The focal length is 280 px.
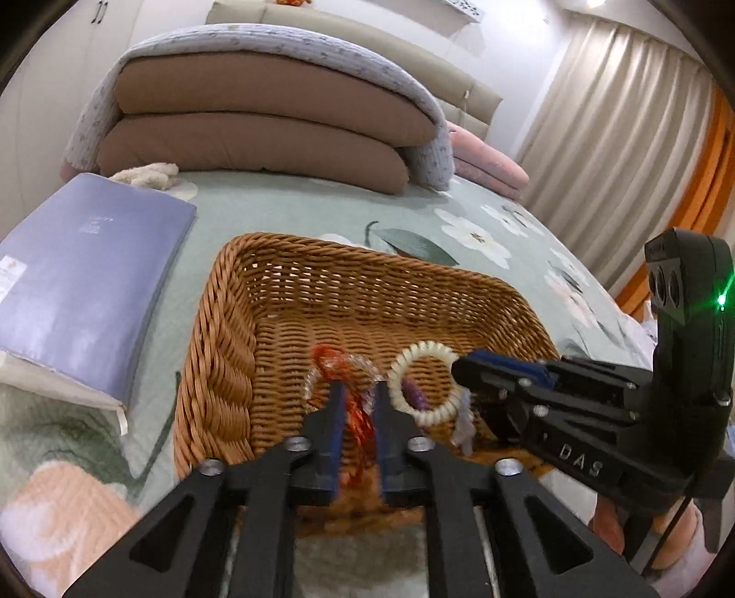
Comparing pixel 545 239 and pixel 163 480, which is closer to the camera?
pixel 163 480

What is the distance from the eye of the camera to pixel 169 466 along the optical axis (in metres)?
0.122

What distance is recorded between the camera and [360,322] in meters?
0.246

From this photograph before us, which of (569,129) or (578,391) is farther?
(569,129)

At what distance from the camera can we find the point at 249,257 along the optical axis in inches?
7.48

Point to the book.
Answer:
[83,267]

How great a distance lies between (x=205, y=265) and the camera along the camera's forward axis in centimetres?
24.4

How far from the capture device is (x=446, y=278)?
0.828 ft

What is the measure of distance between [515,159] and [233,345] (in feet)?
8.368

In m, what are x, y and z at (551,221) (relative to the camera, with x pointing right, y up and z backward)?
(1.368, 0.675, -1.630)

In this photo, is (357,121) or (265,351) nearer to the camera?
(265,351)

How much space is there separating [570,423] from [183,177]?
0.530 metres

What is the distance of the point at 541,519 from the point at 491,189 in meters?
1.506

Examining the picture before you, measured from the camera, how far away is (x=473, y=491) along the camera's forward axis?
63 millimetres

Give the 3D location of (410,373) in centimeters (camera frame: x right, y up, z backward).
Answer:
(3.8, -4.6, -21.4)

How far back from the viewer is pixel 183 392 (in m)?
0.103

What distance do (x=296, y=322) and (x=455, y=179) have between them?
1079 mm

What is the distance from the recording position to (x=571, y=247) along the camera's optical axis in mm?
1506
